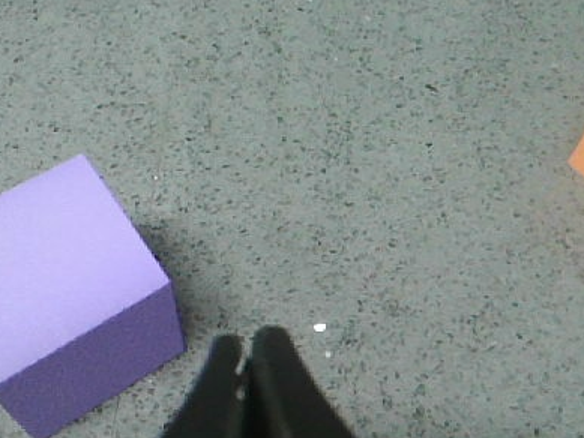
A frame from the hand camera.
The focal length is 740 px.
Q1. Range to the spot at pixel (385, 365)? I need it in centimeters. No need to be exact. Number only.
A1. 28

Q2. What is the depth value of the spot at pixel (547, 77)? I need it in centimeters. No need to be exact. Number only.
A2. 36

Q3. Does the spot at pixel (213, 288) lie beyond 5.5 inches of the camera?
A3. Yes

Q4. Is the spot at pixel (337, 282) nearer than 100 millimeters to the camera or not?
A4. No

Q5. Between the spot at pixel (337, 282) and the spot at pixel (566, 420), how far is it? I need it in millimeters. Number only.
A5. 95

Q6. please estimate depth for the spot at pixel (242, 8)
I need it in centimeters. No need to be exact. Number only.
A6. 37

